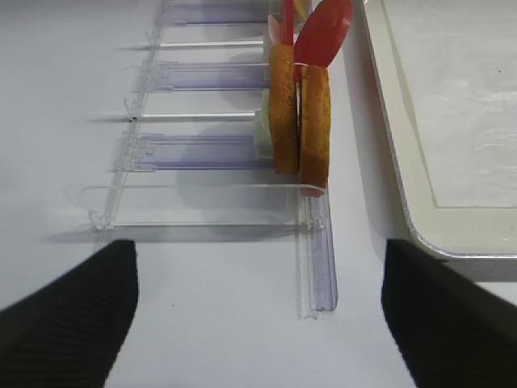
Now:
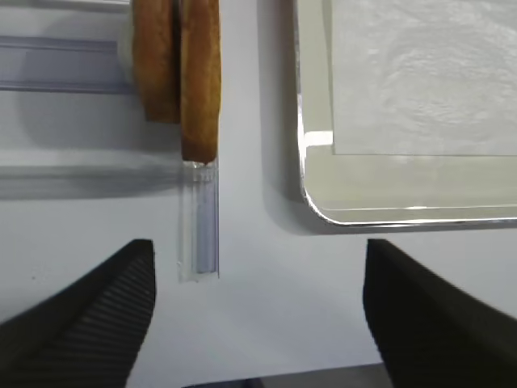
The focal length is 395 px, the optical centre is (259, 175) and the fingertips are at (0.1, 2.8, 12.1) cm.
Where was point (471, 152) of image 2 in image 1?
out of view
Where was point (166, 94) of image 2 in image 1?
[290, 127]
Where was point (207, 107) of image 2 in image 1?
[321, 124]
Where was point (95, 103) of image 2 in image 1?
[233, 176]
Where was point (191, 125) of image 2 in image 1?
[309, 141]
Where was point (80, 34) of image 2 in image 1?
[224, 134]
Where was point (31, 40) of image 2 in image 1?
[191, 138]
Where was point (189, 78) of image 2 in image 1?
[308, 106]
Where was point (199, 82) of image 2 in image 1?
[315, 106]
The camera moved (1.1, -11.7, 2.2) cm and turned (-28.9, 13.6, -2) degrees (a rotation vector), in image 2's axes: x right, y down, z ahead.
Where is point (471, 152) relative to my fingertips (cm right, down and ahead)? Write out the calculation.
In image 1: out of view, so can't triangulate
Estimated depth ≈ 31.1 cm
Right of the camera ≈ 16.5 cm
Down from the camera ≈ -1.8 cm
From the fingertips = (right, down, depth) − fingertips = (16.5, -1.8, 31.1) − (0.1, 2.8, 12.1) = (16.4, -4.6, 19.0) cm
Between the fingers? no
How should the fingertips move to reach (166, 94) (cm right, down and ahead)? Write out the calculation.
In image 1: (290, 127)
Lens distortion: small
Corrected for the turn = (290, 127) rotated by (28.9, -13.6, 2) degrees = (196, -113)
Disparity in y = -113 − 94 = -207 px
Pixels from centre = -113 − 175 = -288 px
Depth = (focal length × move down − pixels from centre × move ahead) ÷ disparity = (395 × (-11.7) − (-288) × 2.2) ÷ (-207) = (-4621.5 − (-633.6)) ÷ (-207) = -3987.9 ÷ (-207) = 19.3 cm
Right of the camera = (x − centre x) × depth ÷ focal length = (166 − 259) × 19.3 ÷ 395 = -4.5 cm
Down from the camera = (y − centre y) × depth ÷ focal length = (94 − 175) × 19.3 ÷ 395 = -4.0 cm
From the fingertips = (right, down, depth) − fingertips = (-4.5, -4.0, 19.3) − (0.1, 2.8, 12.1) = (-4.6, -6.8, 7.2) cm
Between the fingers? no
